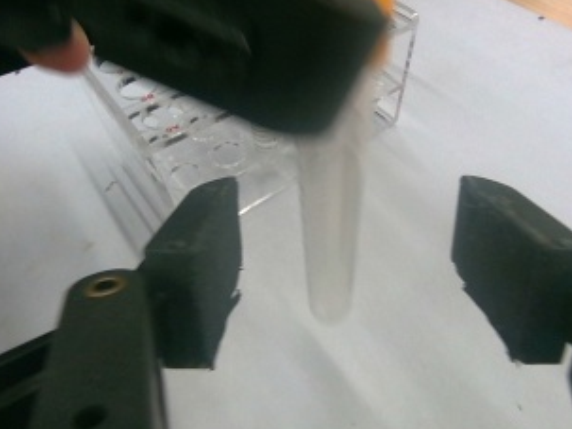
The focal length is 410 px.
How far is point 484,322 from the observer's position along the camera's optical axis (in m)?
0.18

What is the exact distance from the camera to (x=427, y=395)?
16.4 cm

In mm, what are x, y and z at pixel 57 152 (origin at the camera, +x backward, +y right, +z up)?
(-265, -141, 39)

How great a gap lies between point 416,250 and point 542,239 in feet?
0.45

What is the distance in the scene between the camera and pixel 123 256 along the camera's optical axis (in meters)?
0.21

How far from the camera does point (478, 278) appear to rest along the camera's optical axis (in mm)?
87

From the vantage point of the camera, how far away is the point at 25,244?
22.4 centimetres

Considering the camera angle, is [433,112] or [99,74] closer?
[99,74]

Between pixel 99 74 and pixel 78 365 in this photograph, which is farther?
pixel 99 74

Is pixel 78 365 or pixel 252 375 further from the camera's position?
pixel 252 375

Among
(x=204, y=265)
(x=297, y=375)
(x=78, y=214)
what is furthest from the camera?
(x=78, y=214)

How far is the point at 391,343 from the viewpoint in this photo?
17.8 centimetres

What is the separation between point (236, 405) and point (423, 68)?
256 millimetres

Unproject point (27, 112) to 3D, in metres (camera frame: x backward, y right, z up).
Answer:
(-0.291, -0.175, 0.069)

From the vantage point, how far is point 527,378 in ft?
0.54

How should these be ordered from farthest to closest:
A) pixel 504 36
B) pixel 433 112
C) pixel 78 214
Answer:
pixel 504 36 > pixel 433 112 > pixel 78 214

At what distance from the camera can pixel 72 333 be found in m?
0.06

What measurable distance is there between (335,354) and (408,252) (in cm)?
6.4

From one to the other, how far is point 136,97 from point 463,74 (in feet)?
0.75

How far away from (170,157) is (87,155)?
9.3 cm

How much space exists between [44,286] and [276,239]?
0.375 ft

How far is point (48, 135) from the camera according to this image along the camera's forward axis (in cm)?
27.5

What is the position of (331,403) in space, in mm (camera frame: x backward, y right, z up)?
(-165, 19, -77)
